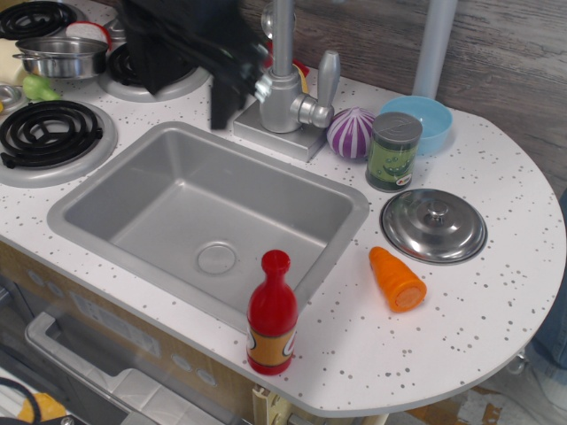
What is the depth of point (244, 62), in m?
0.295
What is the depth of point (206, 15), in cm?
27.8
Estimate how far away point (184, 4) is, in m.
0.271
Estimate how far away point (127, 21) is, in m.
0.306
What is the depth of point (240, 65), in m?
0.293
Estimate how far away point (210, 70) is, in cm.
30.7
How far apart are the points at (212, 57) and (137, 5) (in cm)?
4.8
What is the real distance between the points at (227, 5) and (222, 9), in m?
0.004
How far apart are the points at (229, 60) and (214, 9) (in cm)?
2.7
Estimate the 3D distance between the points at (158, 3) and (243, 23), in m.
0.046
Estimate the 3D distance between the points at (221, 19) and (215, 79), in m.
0.032
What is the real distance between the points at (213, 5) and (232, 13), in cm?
2.2
